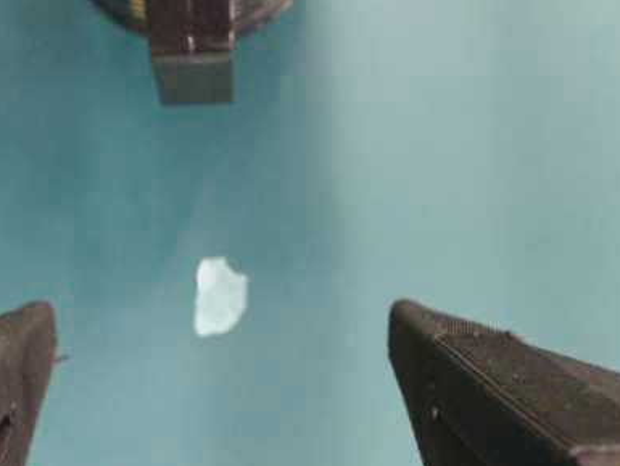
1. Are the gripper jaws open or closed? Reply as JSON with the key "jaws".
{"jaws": "open"}
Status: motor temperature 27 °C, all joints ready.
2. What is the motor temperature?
The motor temperature is 27 °C.
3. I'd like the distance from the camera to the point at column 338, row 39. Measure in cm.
Around 25.2 centimeters.
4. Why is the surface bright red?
The surface isn't red; it's a blue-green colour.
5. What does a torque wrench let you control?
How tightly a bolt is turned.
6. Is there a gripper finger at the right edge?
Yes, there is.
